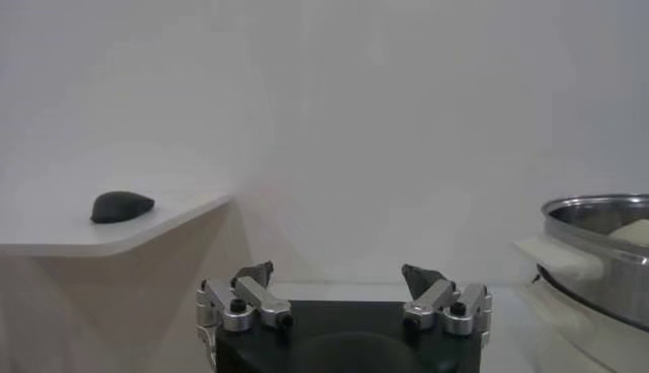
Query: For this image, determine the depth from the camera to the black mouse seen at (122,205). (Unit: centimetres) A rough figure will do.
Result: 50 cm
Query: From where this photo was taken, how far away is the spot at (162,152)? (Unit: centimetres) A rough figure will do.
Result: 70 cm
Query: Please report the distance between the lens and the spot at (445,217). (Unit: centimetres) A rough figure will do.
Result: 67 cm
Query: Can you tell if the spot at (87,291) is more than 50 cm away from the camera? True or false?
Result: True
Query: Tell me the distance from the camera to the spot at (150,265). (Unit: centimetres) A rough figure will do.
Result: 76 cm
